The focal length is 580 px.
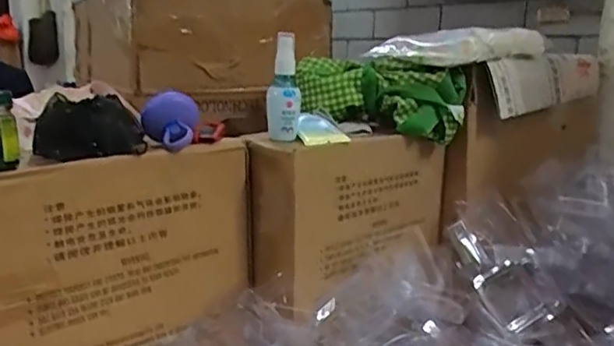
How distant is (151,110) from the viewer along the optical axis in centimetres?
60.8

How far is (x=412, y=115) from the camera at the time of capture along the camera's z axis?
73.1 cm

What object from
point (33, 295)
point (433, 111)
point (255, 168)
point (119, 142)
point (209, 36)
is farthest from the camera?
point (209, 36)

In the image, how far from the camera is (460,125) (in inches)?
29.15

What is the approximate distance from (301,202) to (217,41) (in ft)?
1.142

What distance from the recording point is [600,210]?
730mm

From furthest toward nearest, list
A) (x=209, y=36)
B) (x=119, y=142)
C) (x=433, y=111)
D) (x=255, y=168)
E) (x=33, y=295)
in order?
1. (x=209, y=36)
2. (x=433, y=111)
3. (x=255, y=168)
4. (x=119, y=142)
5. (x=33, y=295)

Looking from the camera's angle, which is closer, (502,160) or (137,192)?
(137,192)

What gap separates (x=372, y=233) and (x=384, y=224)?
23 mm

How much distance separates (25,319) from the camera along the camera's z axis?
51.5cm

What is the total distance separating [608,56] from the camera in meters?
0.969

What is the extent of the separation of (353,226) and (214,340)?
0.207 metres

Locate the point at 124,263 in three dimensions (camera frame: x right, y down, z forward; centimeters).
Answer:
(-18.0, 8.9, 56.8)

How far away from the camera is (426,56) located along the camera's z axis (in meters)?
0.748

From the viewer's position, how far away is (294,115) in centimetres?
67.0

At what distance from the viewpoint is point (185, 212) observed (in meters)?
0.615

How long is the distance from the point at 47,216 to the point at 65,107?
11.1 centimetres

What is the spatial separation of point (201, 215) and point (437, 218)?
1.165ft

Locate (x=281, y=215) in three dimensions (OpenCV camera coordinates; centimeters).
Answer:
(-2.8, 4.7, 63.7)

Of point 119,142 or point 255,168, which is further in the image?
point 255,168

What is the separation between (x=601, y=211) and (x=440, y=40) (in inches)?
11.75

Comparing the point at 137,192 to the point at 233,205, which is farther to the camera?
the point at 233,205

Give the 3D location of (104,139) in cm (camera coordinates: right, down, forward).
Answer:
(-20.4, -3.3, 58.1)
